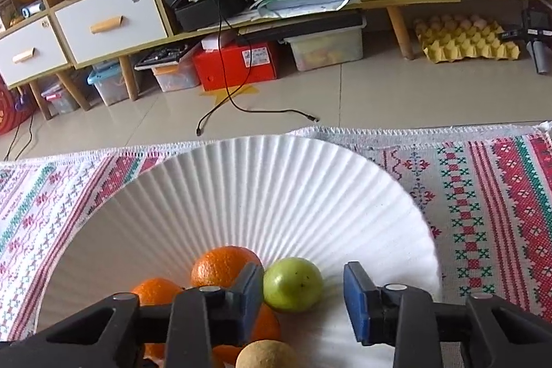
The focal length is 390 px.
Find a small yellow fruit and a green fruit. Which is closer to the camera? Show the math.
Small yellow fruit: at (263, 357), depth ≈ 14.2 cm
Green fruit: at (292, 284), depth ≈ 17.1 cm
Depths: 14.2 < 17.1
Answer: small yellow fruit
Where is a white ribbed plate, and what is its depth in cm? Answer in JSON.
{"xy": [278, 196], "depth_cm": 23.0}
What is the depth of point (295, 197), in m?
0.227
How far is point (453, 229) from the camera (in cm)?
21.1
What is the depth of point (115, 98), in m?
1.222
